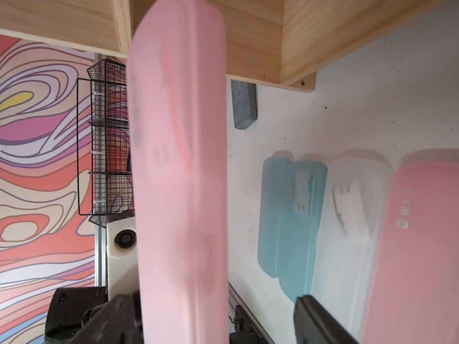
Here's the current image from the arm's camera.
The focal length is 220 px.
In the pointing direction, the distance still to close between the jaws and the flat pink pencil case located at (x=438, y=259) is 8.0 cm.
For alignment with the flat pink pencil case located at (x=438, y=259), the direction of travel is right.
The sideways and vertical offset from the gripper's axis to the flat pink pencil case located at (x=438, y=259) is 19.3 cm right and 5.0 cm down.
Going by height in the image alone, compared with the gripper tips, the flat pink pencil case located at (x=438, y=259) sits higher.
